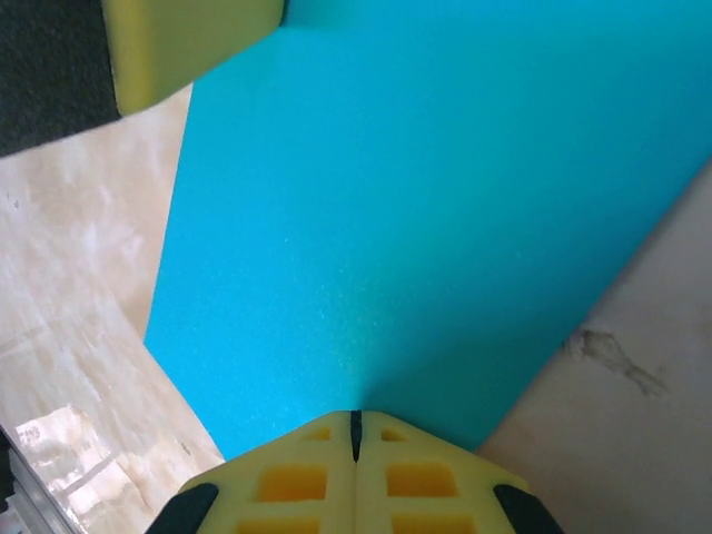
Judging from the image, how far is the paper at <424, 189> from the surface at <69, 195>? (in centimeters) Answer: Best guess: 15 cm.
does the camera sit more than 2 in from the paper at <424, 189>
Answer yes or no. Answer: Yes
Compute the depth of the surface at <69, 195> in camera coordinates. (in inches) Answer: I'd say 6 in.
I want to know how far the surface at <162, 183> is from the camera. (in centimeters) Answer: The depth is 12 cm.
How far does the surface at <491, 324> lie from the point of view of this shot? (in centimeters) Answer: About 7 cm.
